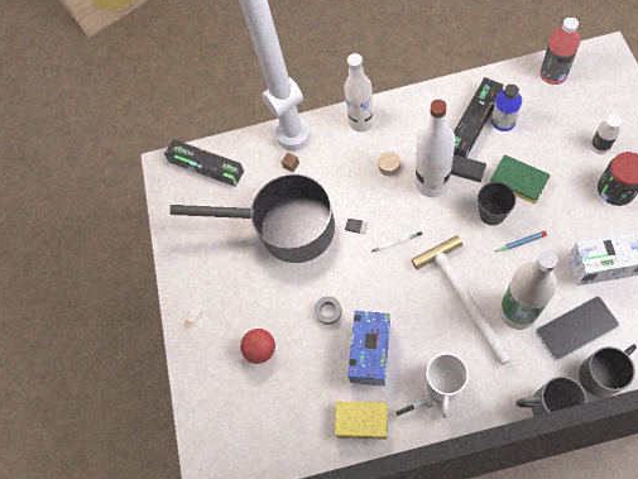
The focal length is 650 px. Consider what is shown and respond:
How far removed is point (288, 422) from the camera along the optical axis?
127.7cm

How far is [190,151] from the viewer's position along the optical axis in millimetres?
1495

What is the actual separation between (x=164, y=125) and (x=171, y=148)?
123.4 cm

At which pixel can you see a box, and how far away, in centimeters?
(609, 258), 124.0 centimeters

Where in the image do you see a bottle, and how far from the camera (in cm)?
(435,153), 124.6 cm

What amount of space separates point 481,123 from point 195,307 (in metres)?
0.75

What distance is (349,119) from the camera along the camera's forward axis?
1487 millimetres

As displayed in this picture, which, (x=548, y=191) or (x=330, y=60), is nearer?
(x=548, y=191)

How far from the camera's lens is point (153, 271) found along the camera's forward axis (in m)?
2.43

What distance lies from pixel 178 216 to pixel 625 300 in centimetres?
96.9

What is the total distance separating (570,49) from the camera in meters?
1.38

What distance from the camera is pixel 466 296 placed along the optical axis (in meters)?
1.30

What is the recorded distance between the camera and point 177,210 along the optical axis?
1.35 meters

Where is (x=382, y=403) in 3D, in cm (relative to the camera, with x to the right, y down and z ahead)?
(11.9, 31.0, 123.3)

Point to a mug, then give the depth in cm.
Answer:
[446, 378], 126.7 cm

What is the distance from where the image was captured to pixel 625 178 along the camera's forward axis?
1273mm

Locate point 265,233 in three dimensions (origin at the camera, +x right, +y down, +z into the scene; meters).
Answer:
(-0.117, -0.014, 1.432)

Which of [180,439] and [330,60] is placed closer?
[180,439]

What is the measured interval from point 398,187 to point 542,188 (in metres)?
0.31
